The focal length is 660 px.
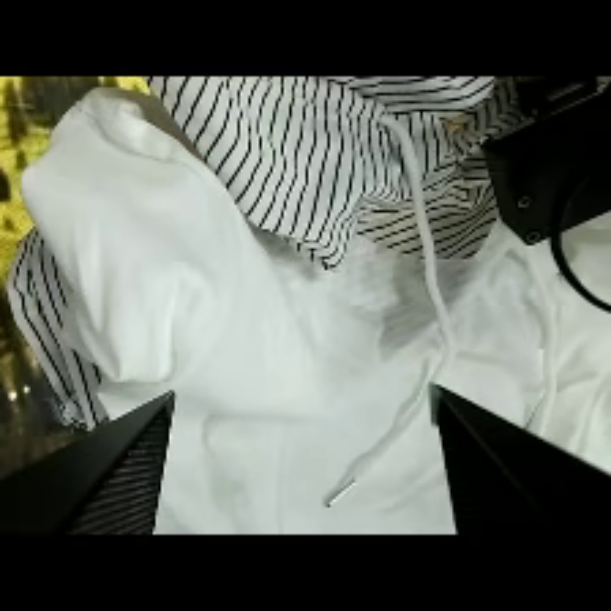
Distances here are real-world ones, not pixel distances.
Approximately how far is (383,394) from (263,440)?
0.069 metres

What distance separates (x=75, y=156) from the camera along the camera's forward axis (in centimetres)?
22.3

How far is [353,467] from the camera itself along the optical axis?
34.3 centimetres

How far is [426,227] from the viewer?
0.332 m

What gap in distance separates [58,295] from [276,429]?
12.3 centimetres

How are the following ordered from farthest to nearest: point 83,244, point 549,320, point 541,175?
1. point 549,320
2. point 541,175
3. point 83,244

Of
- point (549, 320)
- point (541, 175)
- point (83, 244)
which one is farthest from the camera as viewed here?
point (549, 320)

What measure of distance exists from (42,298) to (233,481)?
126 mm

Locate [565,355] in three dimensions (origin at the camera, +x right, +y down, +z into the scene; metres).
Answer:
(0.165, 0.024, 0.385)

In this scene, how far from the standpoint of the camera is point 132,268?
21.1 centimetres

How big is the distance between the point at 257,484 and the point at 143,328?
13.8 centimetres

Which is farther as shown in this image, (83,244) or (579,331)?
(579,331)

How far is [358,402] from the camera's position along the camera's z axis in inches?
13.35

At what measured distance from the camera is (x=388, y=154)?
0.309 meters

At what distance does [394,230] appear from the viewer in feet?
1.082

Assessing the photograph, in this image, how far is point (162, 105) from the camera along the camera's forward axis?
0.265 m

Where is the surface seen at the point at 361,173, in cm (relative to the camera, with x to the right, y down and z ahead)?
(3.5, -6.6, 30.1)

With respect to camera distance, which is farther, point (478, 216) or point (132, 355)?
point (478, 216)

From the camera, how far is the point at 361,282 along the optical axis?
1.088ft

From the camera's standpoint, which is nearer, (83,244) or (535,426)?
(83,244)

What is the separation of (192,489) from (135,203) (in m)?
0.154

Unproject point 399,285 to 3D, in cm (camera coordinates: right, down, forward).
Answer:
(5.9, -1.6, 33.9)

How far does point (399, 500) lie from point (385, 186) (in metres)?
0.168
